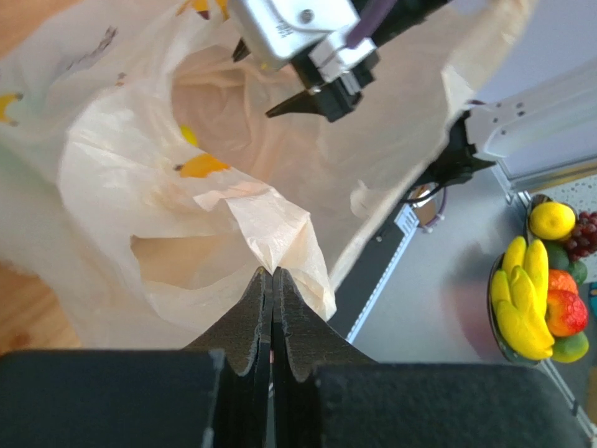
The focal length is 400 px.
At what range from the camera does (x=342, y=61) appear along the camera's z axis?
18.8cm

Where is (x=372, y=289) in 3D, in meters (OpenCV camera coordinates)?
(0.102, 0.091, 0.566)

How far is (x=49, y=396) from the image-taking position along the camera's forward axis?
0.030 metres

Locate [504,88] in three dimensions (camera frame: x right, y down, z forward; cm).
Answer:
(39.8, -26.3, 80.6)

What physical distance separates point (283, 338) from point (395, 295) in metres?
0.532

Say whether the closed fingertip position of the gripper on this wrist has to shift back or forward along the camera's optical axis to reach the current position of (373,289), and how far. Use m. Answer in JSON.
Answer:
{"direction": "forward", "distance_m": 0.417}

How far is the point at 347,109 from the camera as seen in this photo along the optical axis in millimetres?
236

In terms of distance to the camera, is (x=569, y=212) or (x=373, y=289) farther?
(x=569, y=212)

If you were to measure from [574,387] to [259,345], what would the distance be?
11.247 ft

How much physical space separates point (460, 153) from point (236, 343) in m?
0.514

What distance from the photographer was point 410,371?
0.110 ft

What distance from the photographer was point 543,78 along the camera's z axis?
76.2cm

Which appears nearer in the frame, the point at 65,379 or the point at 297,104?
the point at 65,379

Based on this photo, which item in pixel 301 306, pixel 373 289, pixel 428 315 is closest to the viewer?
pixel 301 306

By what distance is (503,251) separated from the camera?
0.814 m

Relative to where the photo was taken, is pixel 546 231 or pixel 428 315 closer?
pixel 428 315

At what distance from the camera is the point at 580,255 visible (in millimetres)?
830

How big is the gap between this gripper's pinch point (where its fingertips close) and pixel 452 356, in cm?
59.3

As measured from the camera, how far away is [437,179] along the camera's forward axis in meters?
0.582

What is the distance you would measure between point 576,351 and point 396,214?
0.420 meters

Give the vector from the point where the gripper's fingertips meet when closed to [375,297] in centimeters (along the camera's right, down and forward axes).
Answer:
(11.6, 8.1, 41.9)

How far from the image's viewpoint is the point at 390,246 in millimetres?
605

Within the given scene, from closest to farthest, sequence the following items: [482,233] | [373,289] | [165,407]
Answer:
[165,407] < [373,289] < [482,233]

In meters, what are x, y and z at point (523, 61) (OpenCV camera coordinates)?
(0.409, -0.297, 0.759)

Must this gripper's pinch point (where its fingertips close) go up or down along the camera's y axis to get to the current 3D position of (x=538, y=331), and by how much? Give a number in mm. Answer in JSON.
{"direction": "down", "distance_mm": 158}

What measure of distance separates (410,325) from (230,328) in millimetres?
558

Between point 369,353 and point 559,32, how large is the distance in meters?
0.623
